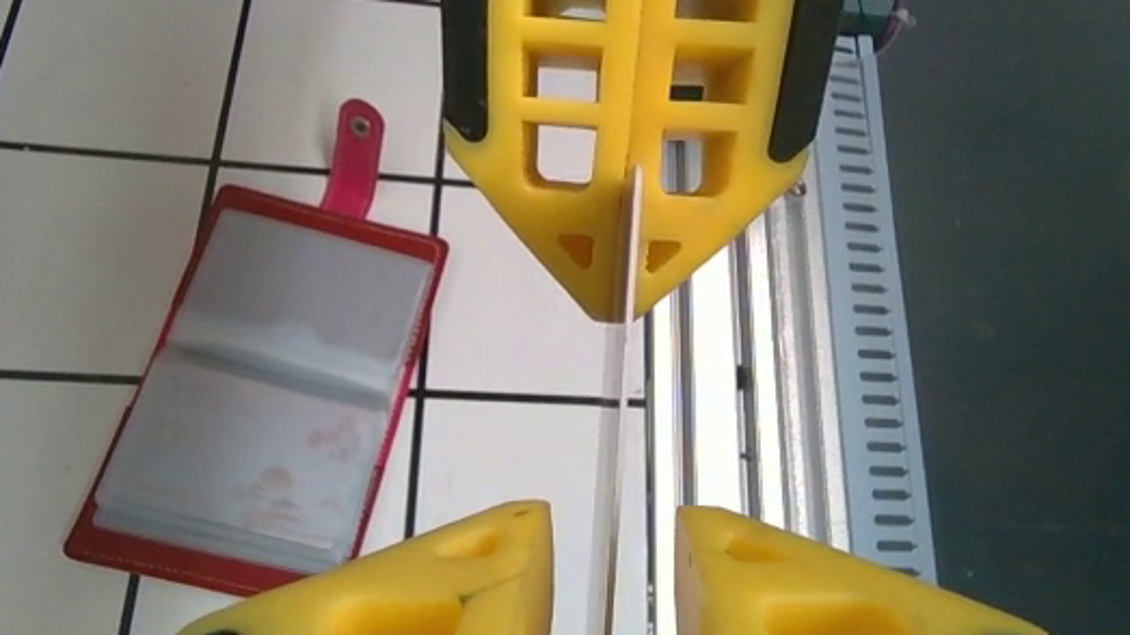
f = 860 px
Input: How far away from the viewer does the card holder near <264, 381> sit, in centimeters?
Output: 34.4 centimeters
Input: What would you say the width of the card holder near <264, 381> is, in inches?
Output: 4.1 inches
